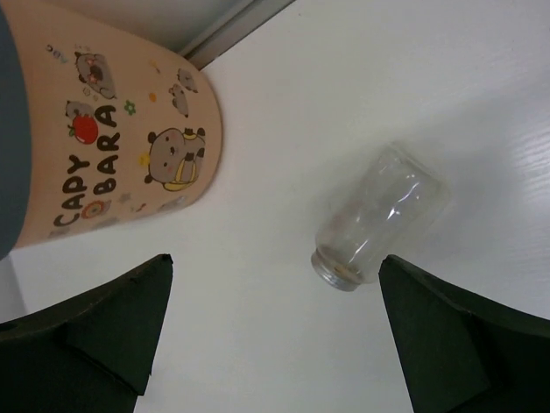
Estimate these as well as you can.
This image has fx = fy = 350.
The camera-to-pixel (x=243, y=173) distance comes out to 421 millimetres.
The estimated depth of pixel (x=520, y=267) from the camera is 280 millimetres.
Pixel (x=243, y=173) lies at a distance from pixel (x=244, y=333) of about 210 millimetres.
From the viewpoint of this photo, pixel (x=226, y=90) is 420 millimetres away.
